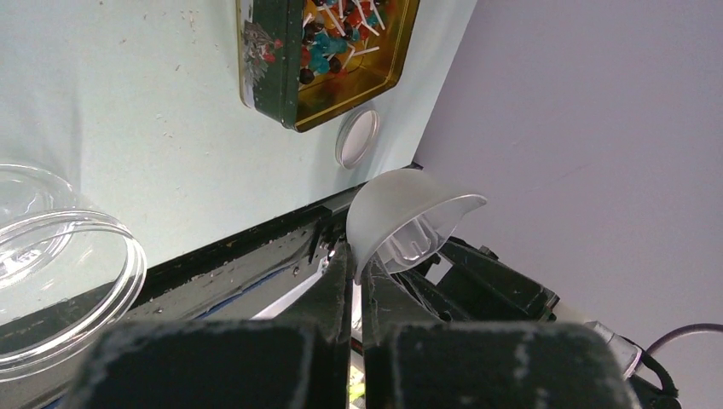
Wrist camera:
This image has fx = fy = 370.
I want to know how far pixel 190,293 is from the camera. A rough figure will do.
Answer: 35 centimeters
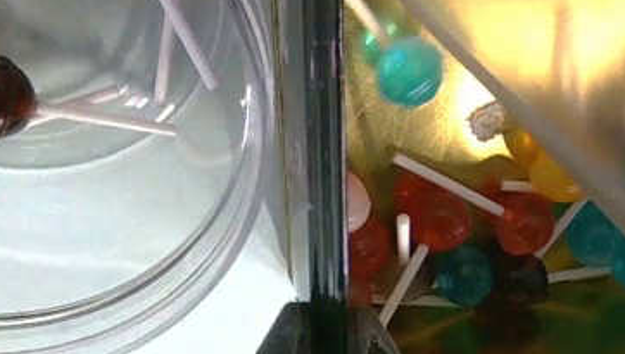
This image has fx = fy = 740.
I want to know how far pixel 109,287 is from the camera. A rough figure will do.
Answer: 18 centimeters
